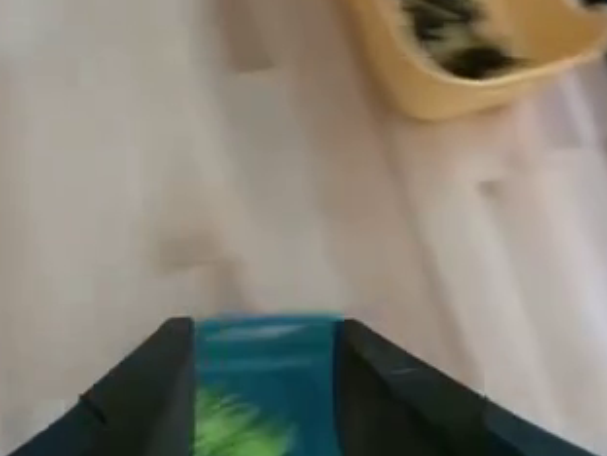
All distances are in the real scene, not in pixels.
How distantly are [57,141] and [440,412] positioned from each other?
0.28m

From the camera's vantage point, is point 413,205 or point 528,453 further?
point 413,205

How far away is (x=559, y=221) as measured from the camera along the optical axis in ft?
1.13

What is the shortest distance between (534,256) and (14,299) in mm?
256

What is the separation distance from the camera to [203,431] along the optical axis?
0.27 metres

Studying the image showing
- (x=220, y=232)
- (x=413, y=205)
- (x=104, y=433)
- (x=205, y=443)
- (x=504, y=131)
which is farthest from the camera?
(x=504, y=131)

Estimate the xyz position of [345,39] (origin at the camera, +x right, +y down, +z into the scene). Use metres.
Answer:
(0.021, -0.101, 0.351)

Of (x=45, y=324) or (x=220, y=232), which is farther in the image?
(x=220, y=232)

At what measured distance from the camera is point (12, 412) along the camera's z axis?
26.6cm

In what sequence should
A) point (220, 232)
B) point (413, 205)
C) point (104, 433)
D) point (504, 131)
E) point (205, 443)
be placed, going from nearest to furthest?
point (104, 433), point (205, 443), point (220, 232), point (413, 205), point (504, 131)

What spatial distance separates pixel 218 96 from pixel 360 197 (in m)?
0.09

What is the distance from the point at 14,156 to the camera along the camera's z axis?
299mm

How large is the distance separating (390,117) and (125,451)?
0.30 metres

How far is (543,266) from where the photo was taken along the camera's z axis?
0.34 meters

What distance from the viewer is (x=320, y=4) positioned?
13.97 inches

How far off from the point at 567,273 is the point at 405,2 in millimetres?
165

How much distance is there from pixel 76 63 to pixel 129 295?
0.413 feet

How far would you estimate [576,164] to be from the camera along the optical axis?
35.5 centimetres

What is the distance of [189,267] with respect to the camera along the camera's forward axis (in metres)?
0.30

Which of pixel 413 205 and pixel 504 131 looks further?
pixel 504 131

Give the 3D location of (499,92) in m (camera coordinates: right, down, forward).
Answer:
(0.090, -0.064, 0.315)

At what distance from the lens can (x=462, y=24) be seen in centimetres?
35.9

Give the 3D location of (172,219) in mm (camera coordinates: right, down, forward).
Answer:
(-65, -4, 305)
